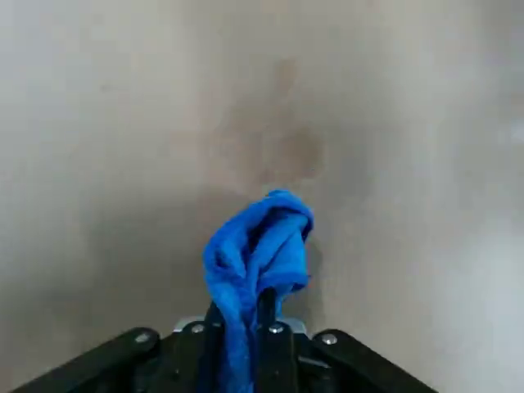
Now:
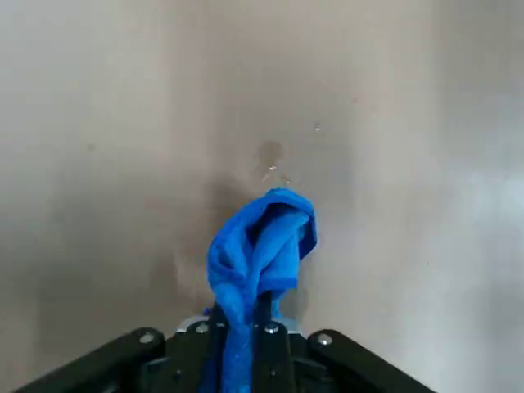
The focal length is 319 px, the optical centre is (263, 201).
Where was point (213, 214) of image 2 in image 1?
[236, 141]
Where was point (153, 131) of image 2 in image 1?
[162, 66]
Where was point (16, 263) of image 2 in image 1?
[58, 208]
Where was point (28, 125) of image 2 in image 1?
[43, 76]
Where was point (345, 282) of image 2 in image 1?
[389, 199]
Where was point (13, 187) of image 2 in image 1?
[41, 136]
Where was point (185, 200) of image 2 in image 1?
[205, 130]
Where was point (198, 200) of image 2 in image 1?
[219, 129]
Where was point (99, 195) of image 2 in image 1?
[121, 135]
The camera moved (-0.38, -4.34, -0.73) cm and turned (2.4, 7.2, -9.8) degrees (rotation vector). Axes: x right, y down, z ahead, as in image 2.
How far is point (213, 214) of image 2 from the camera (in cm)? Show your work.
In image 1: (236, 141)
Lens distortion: small
Corrected for the turn = (236, 141) rotated by (-2.4, -7.2, 9.8) degrees = (205, 147)
Disparity in y = 147 - 214 = -67 px
Pixels from centre = 147 - 201 = -54 px
Depth = (focal length · move down - pixels from centre · move ahead) / disparity = (319 · (-4.34) - (-54) · (-0.73)) / (-67) = (-1384.46 - 39.42) / (-67) = -1423.88 / (-67) = 21.3 cm
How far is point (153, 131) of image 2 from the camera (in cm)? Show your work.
In image 1: (162, 66)
Lens distortion: small
Corrected for the turn = (162, 66) rotated by (-2.4, -7.2, 9.8) degrees = (143, 57)
Disparity in y = 57 - 131 = -74 px
Pixels from centre = 57 - 201 = -144 px
Depth = (focal length · move down - pixels from centre · move ahead) / disparity = (319 · (-4.34) - (-144) · (-0.73)) / (-74) = (-1384.46 - 105.12) / (-74) = -1489.58 / (-74) = 20.1 cm
